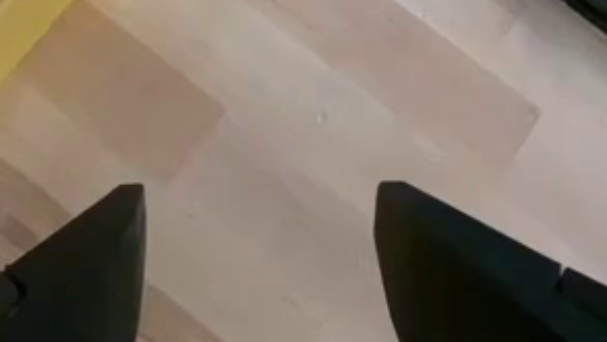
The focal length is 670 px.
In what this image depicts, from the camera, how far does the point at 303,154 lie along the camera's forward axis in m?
0.29

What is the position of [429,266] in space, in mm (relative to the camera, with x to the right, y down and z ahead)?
(16, 12, 89)

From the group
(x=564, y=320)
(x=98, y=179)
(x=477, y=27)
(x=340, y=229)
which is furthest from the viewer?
(x=477, y=27)

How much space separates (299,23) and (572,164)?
0.450 feet

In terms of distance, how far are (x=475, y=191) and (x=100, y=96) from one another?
166mm

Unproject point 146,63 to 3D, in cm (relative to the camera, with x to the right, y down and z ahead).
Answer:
(-6.7, -4.6, 27.8)

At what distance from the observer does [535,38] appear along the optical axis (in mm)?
324

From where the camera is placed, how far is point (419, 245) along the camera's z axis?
0.09 m

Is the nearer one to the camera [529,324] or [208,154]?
[529,324]

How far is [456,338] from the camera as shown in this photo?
0.09m

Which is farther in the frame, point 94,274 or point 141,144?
point 141,144

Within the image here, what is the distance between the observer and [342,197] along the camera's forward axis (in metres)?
0.29

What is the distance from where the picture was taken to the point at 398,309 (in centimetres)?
10.1

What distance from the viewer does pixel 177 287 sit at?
0.27 metres

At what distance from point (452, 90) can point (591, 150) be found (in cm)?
6.9

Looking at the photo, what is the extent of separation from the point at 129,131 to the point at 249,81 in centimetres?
5.6

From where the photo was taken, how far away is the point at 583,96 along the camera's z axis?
32.4cm

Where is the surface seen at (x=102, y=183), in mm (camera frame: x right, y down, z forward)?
(-81, 5, 266)

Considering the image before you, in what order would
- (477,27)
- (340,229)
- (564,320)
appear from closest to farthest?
(564,320), (340,229), (477,27)

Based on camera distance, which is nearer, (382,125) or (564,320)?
(564,320)

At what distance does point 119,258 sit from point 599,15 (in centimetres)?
30.1

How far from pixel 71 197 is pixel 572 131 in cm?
22.3

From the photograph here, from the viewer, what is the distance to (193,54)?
0.28 metres
